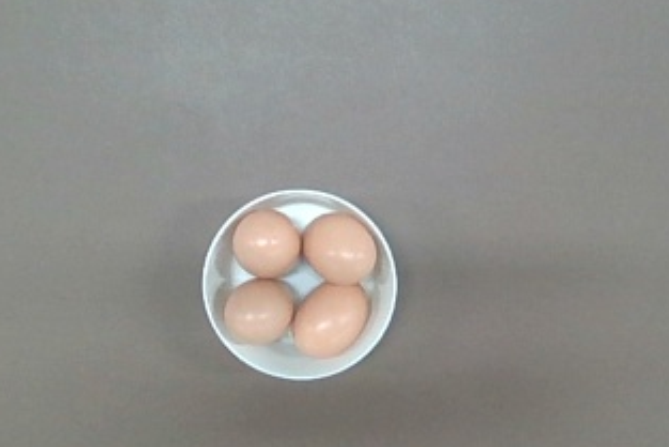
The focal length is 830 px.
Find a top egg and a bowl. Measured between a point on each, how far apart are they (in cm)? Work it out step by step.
Top egg: pixel (266, 244), depth ~ 49.9 cm
Bowl: pixel (281, 358), depth ~ 52.7 cm
Offset in the image plane ~ 7.1 cm
Depth offset = 52.7 - 49.9 = 2.8 cm
Total distance = sqrt(offset in the image plane**2 + depth offset**2) = sqrt(7.1**2 + 2.8**2) = 7.6 cm
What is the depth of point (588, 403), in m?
0.573
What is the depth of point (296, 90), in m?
0.530
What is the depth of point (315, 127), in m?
0.535
